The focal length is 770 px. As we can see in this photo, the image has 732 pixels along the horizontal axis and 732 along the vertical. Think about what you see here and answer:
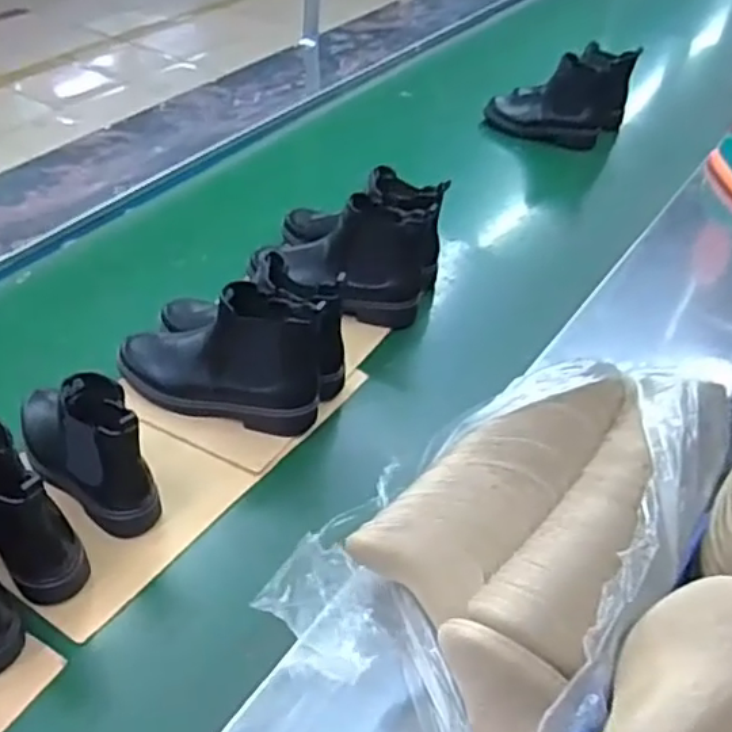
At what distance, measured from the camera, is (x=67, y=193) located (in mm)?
1351

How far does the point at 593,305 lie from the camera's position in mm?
1165

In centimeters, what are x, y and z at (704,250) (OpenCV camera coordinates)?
(64.2, -21.5, 157.8)

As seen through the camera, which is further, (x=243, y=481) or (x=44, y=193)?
(x=44, y=193)

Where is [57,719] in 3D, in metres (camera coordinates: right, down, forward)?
(-0.282, 0.323, 0.650)

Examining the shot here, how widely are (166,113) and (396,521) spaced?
127.7 cm

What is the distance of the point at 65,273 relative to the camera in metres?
1.17

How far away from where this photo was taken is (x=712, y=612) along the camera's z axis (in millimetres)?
570

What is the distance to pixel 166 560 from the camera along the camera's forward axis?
0.79 meters

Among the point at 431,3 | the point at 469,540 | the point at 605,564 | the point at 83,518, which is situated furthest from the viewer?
the point at 431,3

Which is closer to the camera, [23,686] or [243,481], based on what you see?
[23,686]

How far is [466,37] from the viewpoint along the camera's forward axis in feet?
6.88

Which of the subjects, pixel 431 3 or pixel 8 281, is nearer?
pixel 8 281

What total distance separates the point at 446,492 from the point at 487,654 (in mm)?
167

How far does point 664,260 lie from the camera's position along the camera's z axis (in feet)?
5.37

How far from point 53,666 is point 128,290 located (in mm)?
639

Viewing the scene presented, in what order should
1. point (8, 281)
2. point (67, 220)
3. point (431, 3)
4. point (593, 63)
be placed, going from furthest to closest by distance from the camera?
point (431, 3)
point (593, 63)
point (67, 220)
point (8, 281)

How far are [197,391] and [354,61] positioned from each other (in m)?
1.29

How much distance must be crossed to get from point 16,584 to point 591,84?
1383mm

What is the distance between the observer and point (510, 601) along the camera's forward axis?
23.70 inches

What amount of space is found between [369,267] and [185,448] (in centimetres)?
37.8

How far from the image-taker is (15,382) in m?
0.98

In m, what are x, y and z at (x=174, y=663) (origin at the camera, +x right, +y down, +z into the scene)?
(-0.184, 0.286, 0.699)
